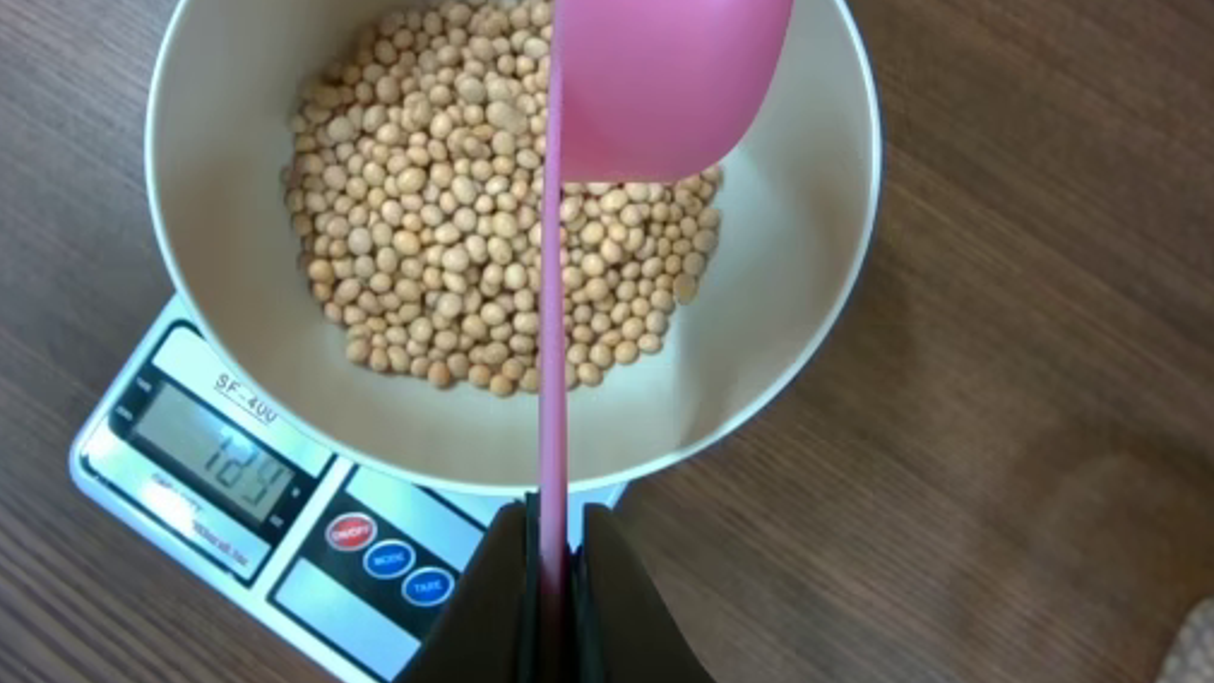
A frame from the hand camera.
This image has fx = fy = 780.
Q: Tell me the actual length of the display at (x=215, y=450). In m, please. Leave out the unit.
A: 0.050
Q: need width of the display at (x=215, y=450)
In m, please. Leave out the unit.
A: 0.018
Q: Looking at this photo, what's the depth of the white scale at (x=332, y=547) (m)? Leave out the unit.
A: 0.236
